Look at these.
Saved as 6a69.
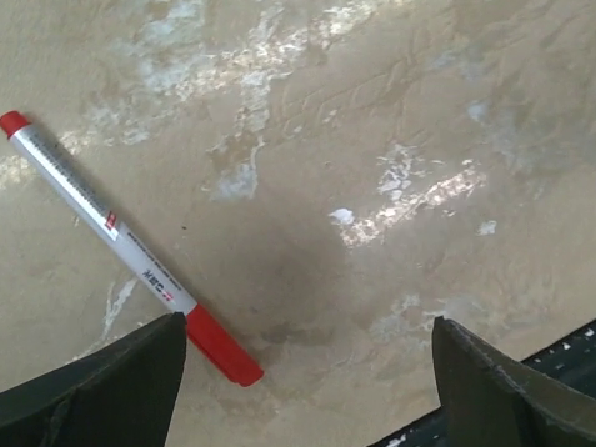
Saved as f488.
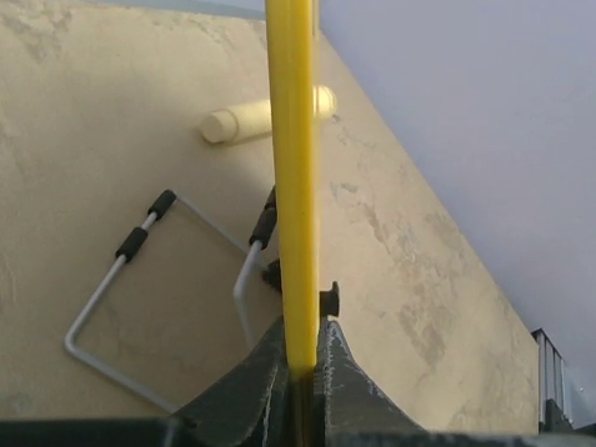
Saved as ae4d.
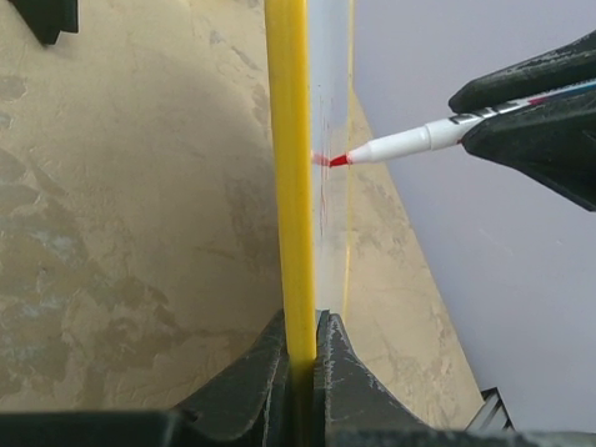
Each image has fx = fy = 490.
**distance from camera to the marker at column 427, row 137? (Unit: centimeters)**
16.7

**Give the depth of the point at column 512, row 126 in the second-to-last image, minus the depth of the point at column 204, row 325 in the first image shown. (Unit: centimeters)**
60.3

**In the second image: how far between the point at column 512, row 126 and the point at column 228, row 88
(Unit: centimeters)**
52.2

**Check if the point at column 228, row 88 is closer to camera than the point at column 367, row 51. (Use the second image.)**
yes

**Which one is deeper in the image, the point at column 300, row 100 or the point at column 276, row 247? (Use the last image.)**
point at column 276, row 247

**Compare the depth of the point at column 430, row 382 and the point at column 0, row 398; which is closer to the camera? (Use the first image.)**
point at column 0, row 398

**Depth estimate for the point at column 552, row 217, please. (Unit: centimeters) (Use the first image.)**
22.6

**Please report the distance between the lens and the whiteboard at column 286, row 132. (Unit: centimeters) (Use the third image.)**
8.4

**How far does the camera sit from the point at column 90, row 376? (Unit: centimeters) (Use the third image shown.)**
23.1

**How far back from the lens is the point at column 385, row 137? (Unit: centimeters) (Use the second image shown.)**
81.9

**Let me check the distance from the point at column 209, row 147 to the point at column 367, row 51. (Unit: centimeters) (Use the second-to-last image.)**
53.4

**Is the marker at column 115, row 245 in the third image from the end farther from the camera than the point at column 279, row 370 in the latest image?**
yes

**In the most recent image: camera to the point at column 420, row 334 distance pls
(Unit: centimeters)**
56.1

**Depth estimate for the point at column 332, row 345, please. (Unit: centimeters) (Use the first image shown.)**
22.1

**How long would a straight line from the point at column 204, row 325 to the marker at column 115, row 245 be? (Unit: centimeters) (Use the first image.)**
4.8

